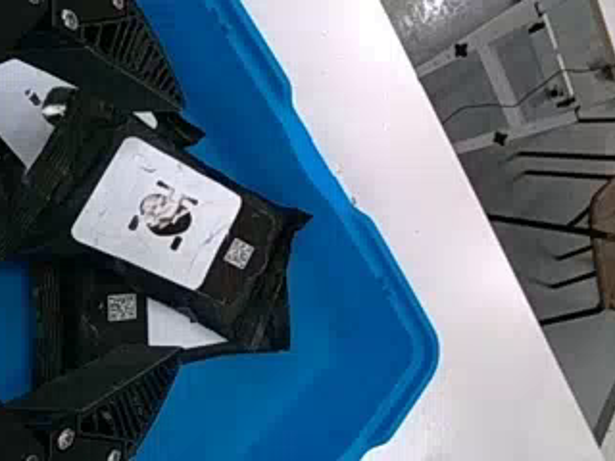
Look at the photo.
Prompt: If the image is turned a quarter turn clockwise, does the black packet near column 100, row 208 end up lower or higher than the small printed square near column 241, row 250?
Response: higher

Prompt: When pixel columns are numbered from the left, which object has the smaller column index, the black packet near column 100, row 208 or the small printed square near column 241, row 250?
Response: the black packet

